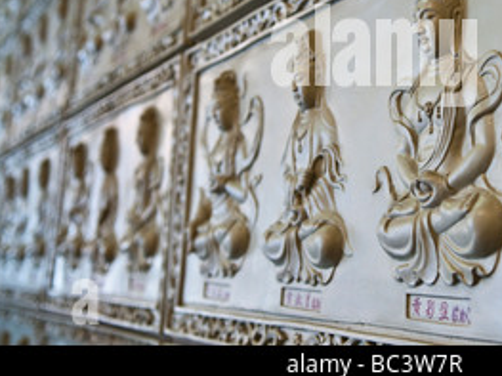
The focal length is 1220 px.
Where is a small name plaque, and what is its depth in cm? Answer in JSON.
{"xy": [438, 310], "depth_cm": 77.1}
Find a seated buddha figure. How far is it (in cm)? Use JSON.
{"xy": [447, 151], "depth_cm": 77.7}
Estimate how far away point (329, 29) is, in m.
0.955
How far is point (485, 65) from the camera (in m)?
0.767
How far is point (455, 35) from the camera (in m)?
0.796
